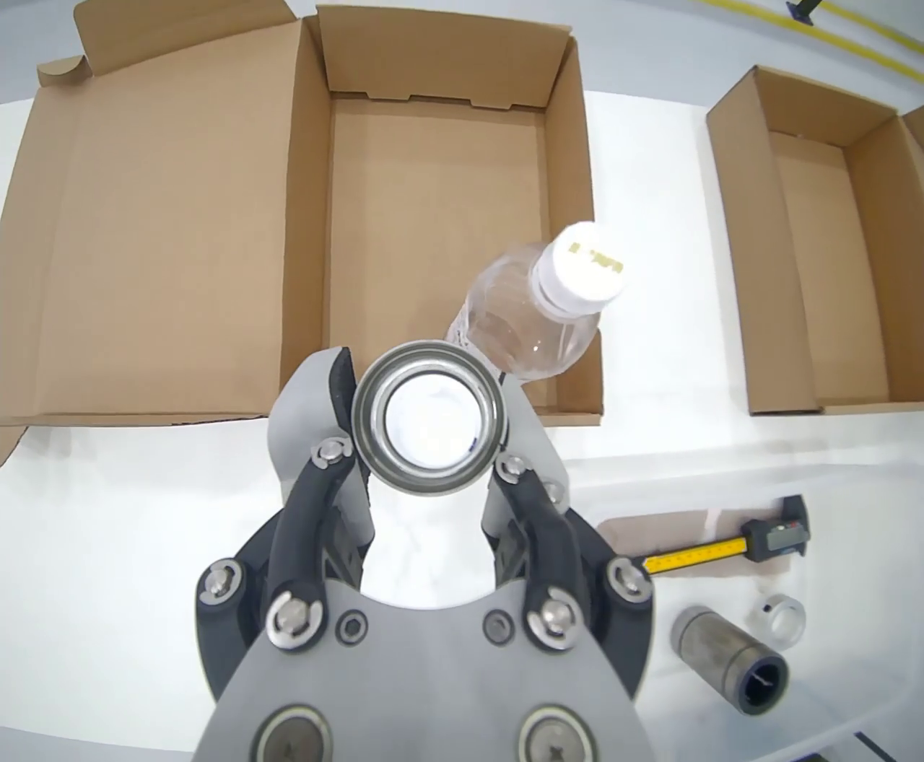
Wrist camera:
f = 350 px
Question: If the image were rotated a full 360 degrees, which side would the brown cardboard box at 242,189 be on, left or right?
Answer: left

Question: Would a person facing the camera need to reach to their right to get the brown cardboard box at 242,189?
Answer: yes

